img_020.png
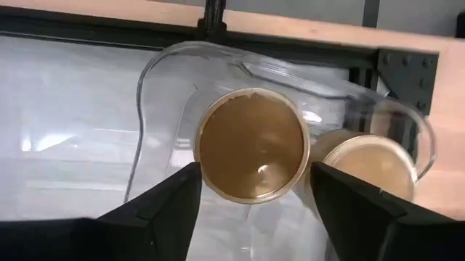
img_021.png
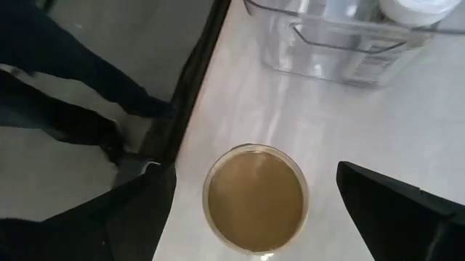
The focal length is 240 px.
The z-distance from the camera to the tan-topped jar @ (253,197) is 0.13 m.
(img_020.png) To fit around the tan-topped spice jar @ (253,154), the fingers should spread 0.06 m.
